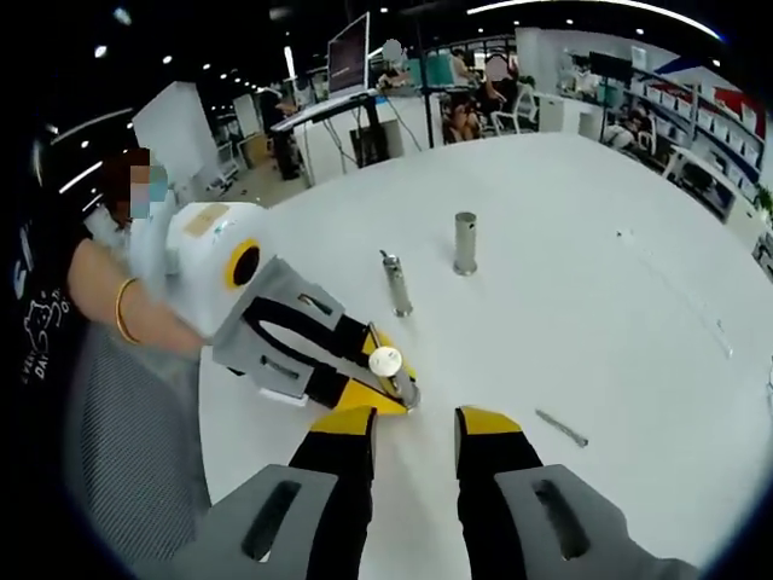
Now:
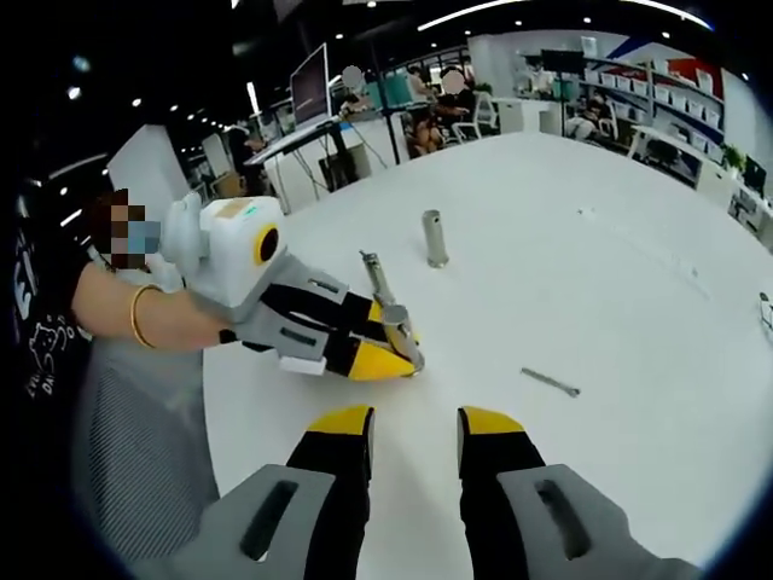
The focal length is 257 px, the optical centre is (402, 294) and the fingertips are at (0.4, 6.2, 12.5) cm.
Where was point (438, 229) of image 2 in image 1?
[471, 235]
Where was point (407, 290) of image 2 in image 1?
[428, 297]
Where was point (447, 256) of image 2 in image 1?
[475, 265]
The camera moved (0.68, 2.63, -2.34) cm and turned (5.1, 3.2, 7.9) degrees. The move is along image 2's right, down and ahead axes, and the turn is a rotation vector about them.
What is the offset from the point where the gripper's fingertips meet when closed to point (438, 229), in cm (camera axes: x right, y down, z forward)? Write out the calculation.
Match in image 1: (471, 235)
Lens distortion: small
Without the rotation = (471, 235) rotated by (-5.1, -3.2, -7.9) degrees = (448, 252)
Disparity in y = 252 - 229 = 23 px
Pixels from centre = 252 - 294 = -42 px
Depth = (focal length * move down - pixels from centre * move ahead) / disparity = (257 * 2.63 - (-42) * (-2.34)) / 23 = (675.91 - 98.28) / 23 = 577.63 / 23 = 25.1 cm
Right of the camera: about 3.6 cm
Down from the camera: about -6.6 cm
From the fingertips = (right, down, depth) - fingertips = (3.6, -6.6, 25.1) - (0.4, 6.2, 12.5) = (3.2, -12.8, 12.6) cm
Would the fingertips close on that exact spot? no
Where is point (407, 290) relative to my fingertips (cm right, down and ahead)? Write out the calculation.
Match in image 1: (428, 297)
Lens distortion: small
Without the rotation = (428, 297) rotated by (-5.1, -3.2, -7.9) degrees = (415, 317)
Disparity in y = 317 - 290 = 27 px
Pixels from centre = 317 - 294 = 23 px
Depth = (focal length * move down - pixels from centre * move ahead) / disparity = (257 * 2.63 - 23 * (-2.34)) / 27 = (675.91 - (-53.82)) / 27 = 729.73 / 27 = 27.0 cm
Right of the camera = (x - centre x) * depth / focal length = (407 - 402) * 27.0 / 257 = 0.5 cm
Down from the camera = (y - centre y) * depth / focal length = (290 - 294) * 27.0 / 257 = -0.4 cm
From the fingertips = (right, down, depth) - fingertips = (0.5, -0.4, 27.0) - (0.4, 6.2, 12.5) = (0.1, -6.6, 14.5) cm
Would the fingertips close on that exact spot? no
